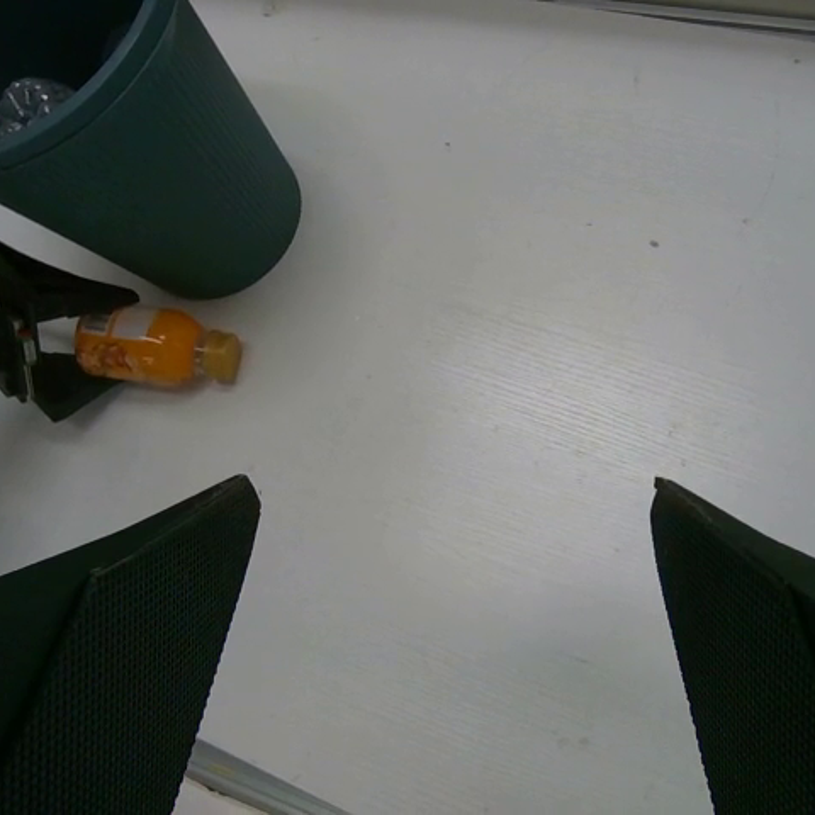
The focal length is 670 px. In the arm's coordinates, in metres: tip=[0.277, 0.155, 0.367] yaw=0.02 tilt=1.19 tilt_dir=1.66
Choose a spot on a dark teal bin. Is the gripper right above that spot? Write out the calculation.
Dark teal bin: pixel (157, 168)
Spot straight below the gripper: (560, 578)
Offset right in the picture: about -0.238 m
Offset up in the picture: about 0.247 m
Picture right, in the arm's axes = (cos(yaw), sin(yaw)) = (cos(0.02), sin(0.02)) = (1.000, 0.020)
Picture up, in the arm's axes = (-sin(yaw), cos(yaw)) = (-0.020, 1.000)
Move = offset right * picture right + offset up * picture up = -0.238 * (1.000, 0.020) + 0.247 * (-0.020, 1.000) = (-0.243, 0.242) m
Target = tip + move = (0.277, 0.155) + (-0.243, 0.242) = (0.034, 0.397) m
Distance to move = sqrt((-0.243)^2 + 0.242^2) = 0.343 m
Lined up (within 0.02 m)? 0.343 >= 0.02, so no
